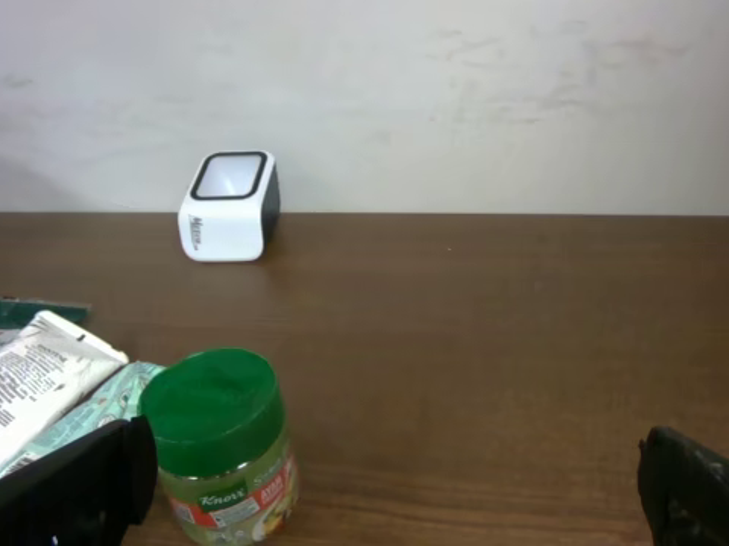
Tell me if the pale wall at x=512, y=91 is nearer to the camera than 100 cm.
Yes.
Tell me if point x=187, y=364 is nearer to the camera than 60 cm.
Yes.
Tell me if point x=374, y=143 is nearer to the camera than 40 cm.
No.
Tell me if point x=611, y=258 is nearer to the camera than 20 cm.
No.
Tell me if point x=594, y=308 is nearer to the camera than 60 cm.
Yes.
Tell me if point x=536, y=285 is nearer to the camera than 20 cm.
No.
